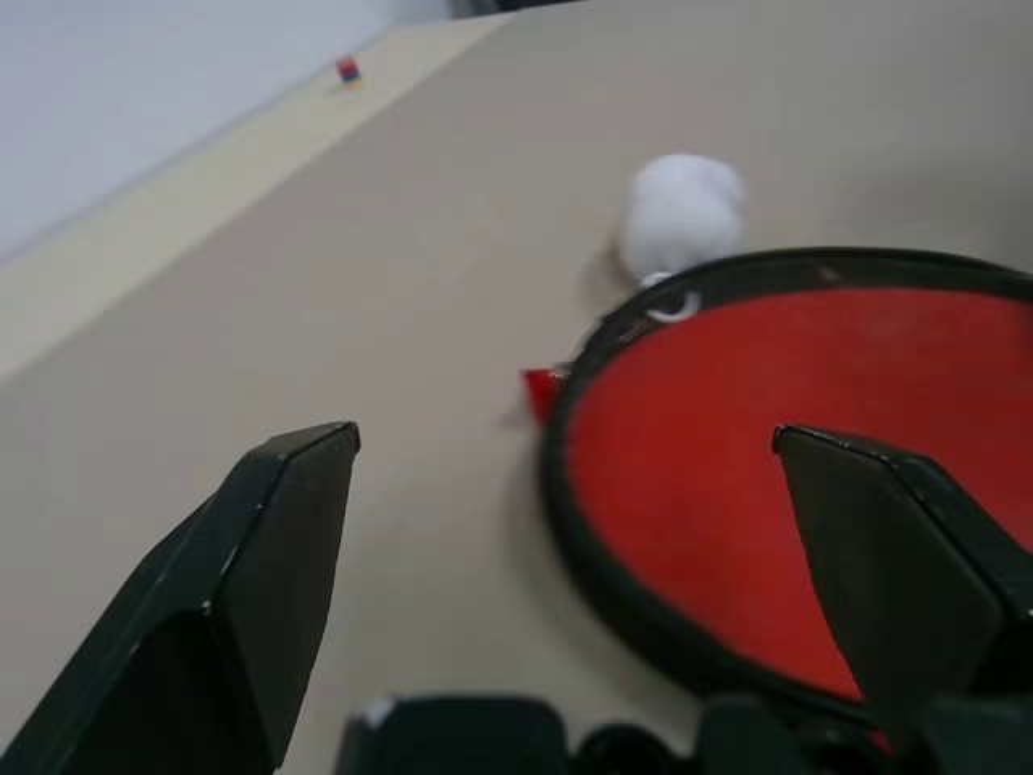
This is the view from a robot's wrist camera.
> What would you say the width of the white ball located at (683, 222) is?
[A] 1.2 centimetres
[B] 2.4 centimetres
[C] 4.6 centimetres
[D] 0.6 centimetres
C
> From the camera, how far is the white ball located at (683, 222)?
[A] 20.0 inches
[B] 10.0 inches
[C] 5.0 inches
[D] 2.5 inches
B
